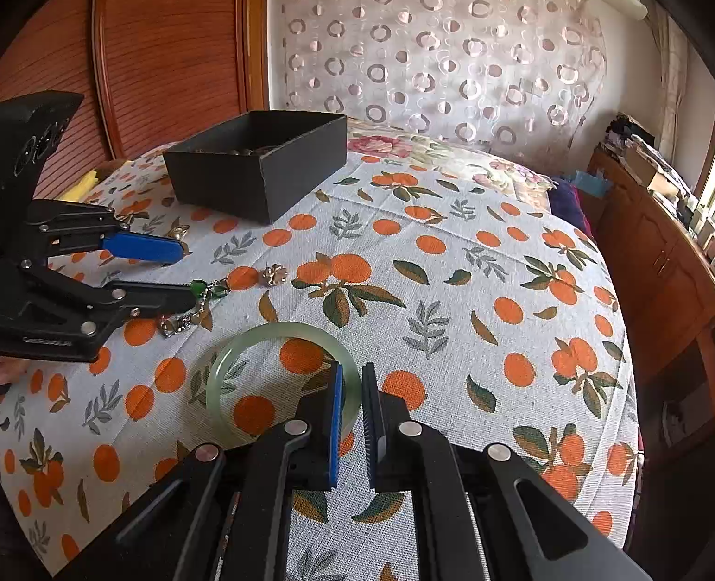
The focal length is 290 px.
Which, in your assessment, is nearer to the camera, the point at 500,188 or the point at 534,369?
the point at 534,369

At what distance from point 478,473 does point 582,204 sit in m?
1.811

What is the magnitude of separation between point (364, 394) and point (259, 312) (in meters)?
0.081

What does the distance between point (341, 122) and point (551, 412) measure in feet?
0.899

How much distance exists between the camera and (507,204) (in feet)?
0.820

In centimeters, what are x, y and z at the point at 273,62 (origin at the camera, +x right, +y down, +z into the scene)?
(-64.4, -181.0, 164.9)

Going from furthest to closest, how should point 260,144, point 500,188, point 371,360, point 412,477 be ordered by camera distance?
point 500,188, point 260,144, point 371,360, point 412,477

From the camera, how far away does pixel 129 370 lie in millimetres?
118

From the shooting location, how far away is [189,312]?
14.7cm

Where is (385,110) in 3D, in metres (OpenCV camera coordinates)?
(0.208, -1.295, 1.760)

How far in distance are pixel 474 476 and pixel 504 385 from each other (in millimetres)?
78

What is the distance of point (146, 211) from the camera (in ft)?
0.743

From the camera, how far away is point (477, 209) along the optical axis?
23.9 cm

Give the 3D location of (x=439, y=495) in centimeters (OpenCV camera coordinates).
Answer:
(1.9, 4.7, 5.1)

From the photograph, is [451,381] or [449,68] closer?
[451,381]

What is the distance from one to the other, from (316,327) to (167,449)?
0.322 ft

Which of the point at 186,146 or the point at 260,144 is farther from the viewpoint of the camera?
the point at 260,144

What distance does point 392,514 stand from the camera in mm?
87

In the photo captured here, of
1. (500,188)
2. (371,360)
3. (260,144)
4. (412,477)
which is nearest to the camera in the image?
(412,477)

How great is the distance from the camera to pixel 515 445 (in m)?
0.106

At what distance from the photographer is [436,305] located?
0.527 feet

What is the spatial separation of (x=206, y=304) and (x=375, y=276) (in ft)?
0.338

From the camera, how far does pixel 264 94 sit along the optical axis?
181.6cm
